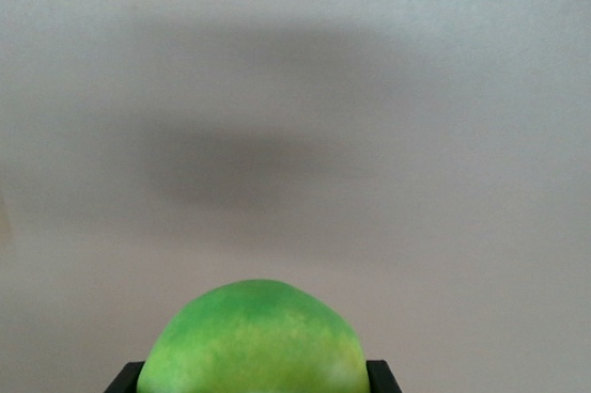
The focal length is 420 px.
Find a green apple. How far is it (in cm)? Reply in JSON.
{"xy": [254, 386], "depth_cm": 11.9}
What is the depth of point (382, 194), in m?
0.462
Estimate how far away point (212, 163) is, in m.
0.479
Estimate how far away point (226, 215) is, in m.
0.506
